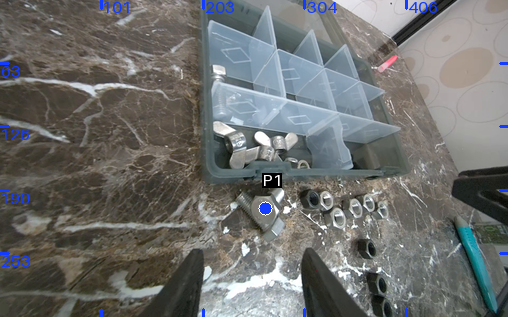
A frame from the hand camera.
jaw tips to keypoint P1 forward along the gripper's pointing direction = 5.7 cm
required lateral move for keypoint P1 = right
